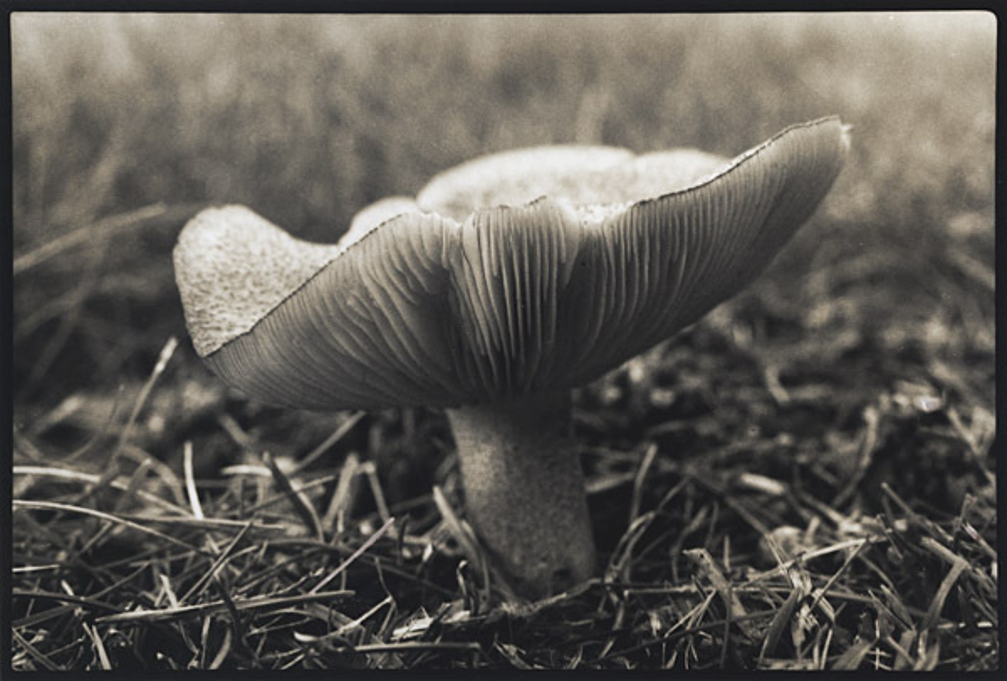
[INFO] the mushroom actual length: 0.092 metres
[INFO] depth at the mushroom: 0.169 metres
